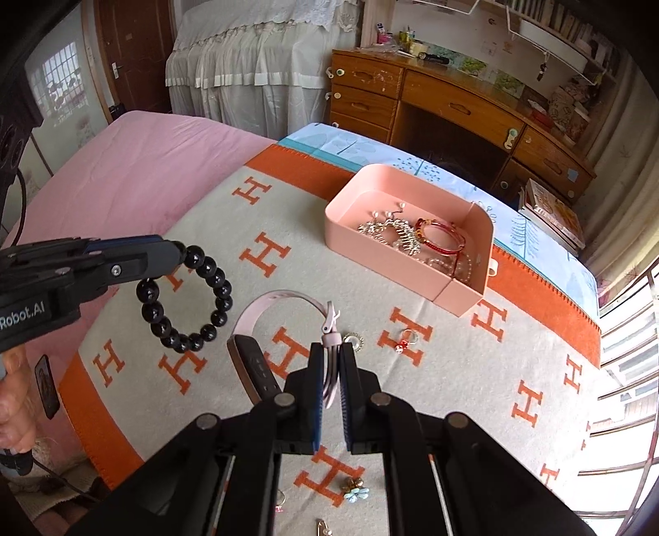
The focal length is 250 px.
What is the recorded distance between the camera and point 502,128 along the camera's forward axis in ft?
2.06

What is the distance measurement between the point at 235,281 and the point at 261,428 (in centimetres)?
21.2

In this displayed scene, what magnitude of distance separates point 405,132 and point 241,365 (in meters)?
1.26

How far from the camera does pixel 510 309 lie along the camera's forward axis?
0.25 m

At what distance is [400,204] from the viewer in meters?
0.31

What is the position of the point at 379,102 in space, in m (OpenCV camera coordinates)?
(0.208, -0.776, 0.861)

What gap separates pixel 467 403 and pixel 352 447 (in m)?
0.19

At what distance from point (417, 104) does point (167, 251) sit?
1055 mm

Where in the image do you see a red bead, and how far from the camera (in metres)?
(406, 342), 0.229 metres

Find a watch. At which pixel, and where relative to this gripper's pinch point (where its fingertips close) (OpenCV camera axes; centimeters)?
(255,365), offset (-4.0, 0.6, -0.5)

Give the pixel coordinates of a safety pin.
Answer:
[323,528]

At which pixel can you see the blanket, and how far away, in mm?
[453,371], 215 mm

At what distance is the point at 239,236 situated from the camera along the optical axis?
28.4 cm

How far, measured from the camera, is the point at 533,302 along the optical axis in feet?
0.83

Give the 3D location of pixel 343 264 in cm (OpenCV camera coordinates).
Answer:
(1.4, -2.1, 27.0)

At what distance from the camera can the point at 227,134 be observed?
2.088ft

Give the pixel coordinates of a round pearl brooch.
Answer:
[353, 340]

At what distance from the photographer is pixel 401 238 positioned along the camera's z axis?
272 millimetres

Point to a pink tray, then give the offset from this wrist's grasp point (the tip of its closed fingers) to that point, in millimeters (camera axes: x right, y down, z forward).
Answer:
(383, 264), offset (52, -56, 118)

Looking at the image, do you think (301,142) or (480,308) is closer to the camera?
(480,308)

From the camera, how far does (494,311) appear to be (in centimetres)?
24.7

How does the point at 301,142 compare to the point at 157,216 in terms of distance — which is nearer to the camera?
the point at 301,142

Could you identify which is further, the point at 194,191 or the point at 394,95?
the point at 394,95
